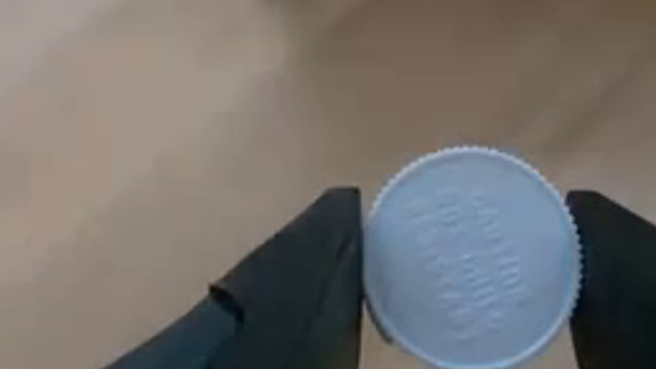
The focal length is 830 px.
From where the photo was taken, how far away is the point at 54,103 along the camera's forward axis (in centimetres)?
22.4

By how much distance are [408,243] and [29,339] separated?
139 millimetres

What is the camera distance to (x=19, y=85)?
22.5 cm

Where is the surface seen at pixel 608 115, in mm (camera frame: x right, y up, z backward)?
(77, 19, -220)

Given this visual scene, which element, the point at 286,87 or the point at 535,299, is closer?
the point at 535,299

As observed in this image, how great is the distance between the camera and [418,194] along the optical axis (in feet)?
0.316

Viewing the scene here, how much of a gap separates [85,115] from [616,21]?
15.0 centimetres

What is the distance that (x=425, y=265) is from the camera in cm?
9.5

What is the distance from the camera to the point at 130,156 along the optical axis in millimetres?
219

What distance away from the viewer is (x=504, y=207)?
0.095 m

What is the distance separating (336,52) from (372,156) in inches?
1.26

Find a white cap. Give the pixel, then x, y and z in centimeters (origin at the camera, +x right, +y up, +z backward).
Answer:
(469, 258), at (1.6, -0.8, -9.5)

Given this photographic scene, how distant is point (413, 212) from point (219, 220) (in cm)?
12.4

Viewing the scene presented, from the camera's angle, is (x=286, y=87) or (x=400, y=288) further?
(x=286, y=87)

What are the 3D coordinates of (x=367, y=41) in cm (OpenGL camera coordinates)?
(1.1, 4.0, -22.8)

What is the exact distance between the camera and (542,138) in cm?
21.9

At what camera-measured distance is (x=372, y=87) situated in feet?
0.735
